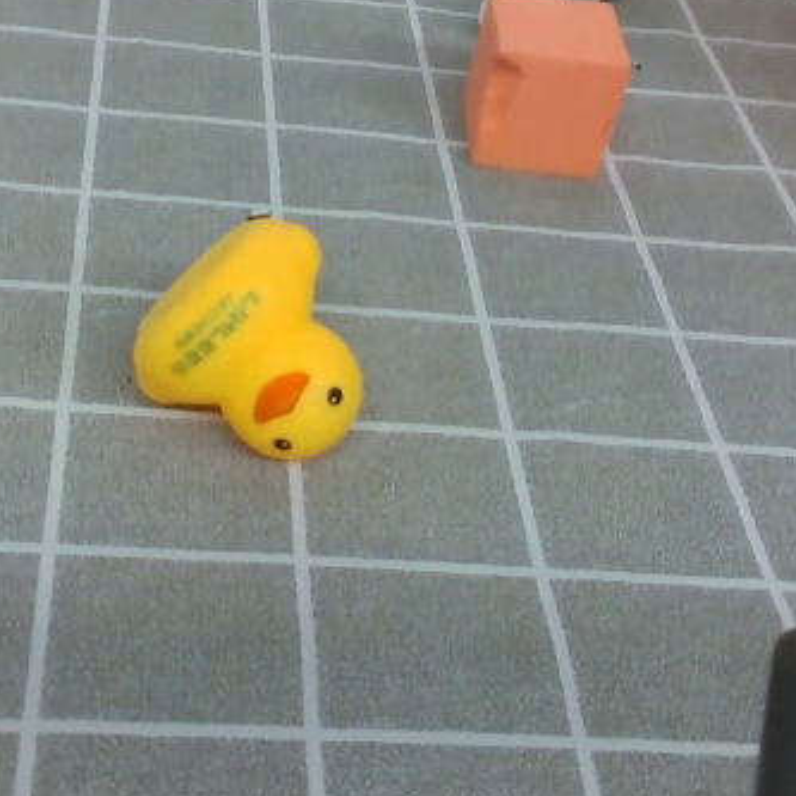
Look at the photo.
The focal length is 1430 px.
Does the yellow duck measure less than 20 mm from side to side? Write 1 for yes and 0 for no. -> 0
